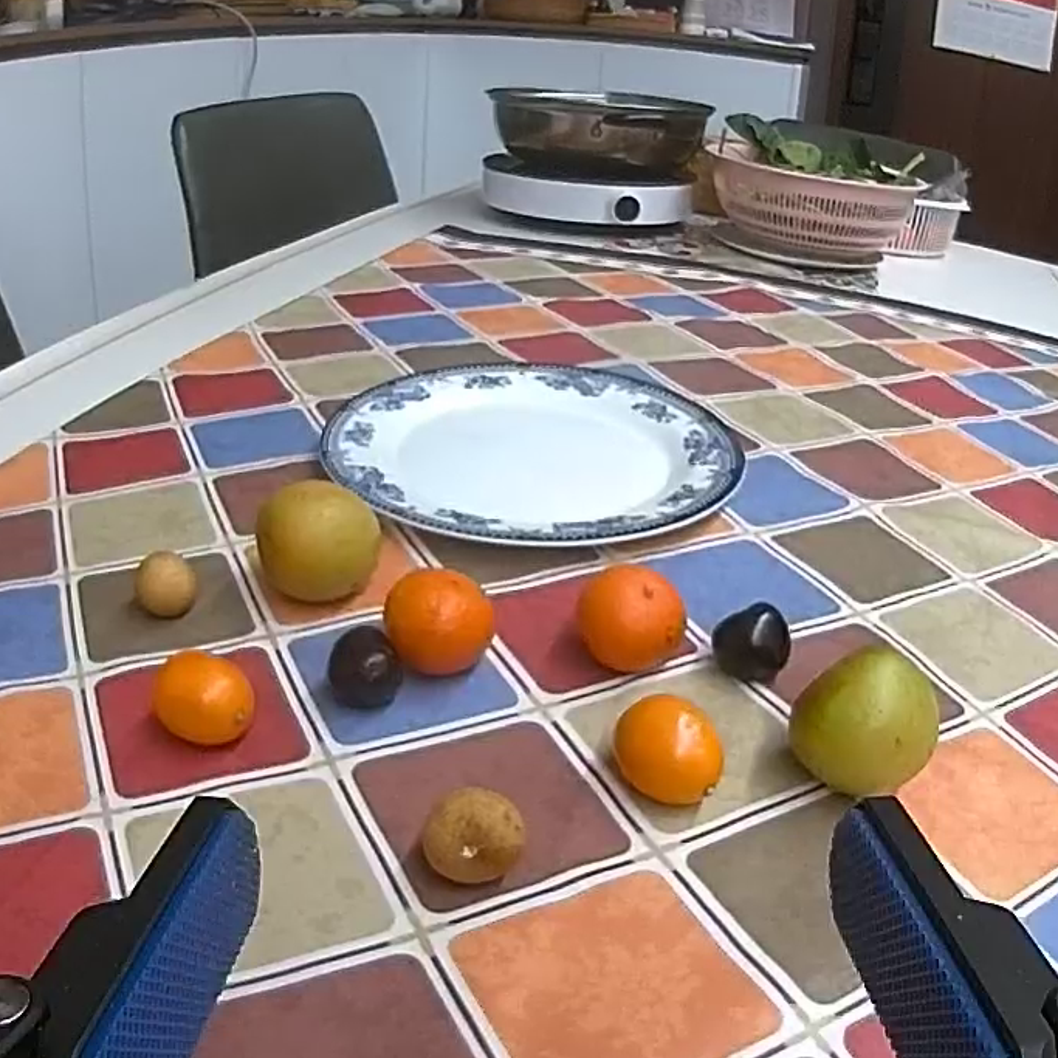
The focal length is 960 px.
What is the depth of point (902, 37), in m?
2.140
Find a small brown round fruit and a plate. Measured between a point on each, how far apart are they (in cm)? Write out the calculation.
Small brown round fruit: at (473, 834), depth ≈ 25.3 cm
Plate: at (482, 449), depth ≈ 50.6 cm
Difference across the image ≈ 13.1 cm
Depth difference = 50.6 − 25.3 = 25.3 cm
Total distance = √(difference across the image² + depth difference²) = √(13.1² + 25.3²) = 28.5 cm
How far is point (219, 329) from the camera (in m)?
0.675
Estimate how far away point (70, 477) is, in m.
0.463
